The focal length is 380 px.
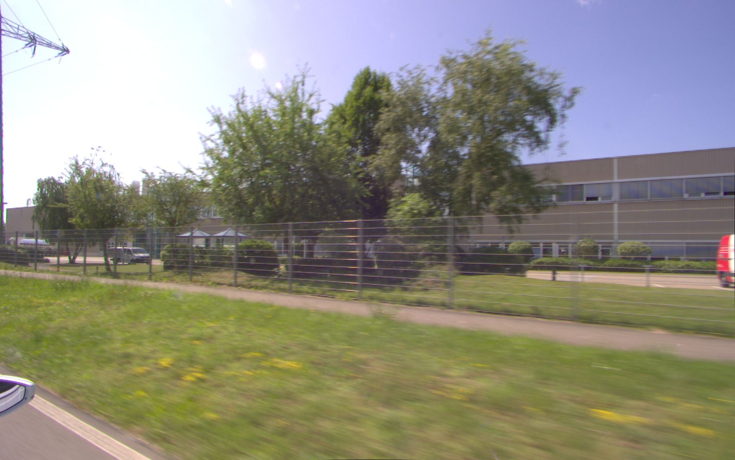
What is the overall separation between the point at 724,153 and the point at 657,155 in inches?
181

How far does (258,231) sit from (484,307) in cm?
899

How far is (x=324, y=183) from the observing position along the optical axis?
532 inches

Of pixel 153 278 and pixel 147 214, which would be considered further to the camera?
pixel 147 214

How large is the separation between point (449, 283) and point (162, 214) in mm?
13863

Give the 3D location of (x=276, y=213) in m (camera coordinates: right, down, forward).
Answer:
(-3.52, -0.85, 14.42)

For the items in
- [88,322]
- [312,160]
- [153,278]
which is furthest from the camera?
[153,278]

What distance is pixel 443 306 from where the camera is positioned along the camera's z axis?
343 inches

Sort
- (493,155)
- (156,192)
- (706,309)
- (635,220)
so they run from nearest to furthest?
(706,309)
(493,155)
(156,192)
(635,220)

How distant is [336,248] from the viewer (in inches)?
516

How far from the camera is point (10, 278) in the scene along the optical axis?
1315cm

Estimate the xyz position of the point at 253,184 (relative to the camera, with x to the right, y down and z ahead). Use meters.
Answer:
(-4.40, -1.95, 14.49)

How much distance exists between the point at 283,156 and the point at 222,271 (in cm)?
563

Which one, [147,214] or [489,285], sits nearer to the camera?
[489,285]

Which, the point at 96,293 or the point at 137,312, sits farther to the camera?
the point at 96,293

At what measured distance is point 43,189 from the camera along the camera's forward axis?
38.6 metres

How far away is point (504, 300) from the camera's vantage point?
30.0ft

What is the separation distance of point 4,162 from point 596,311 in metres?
67.8

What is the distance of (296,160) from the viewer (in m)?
13.4

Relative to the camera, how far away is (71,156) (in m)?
17.5

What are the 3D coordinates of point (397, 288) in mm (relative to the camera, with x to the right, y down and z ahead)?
(870, 1457, 11140)

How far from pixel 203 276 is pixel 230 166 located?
4.23 meters

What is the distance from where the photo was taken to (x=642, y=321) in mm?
7071
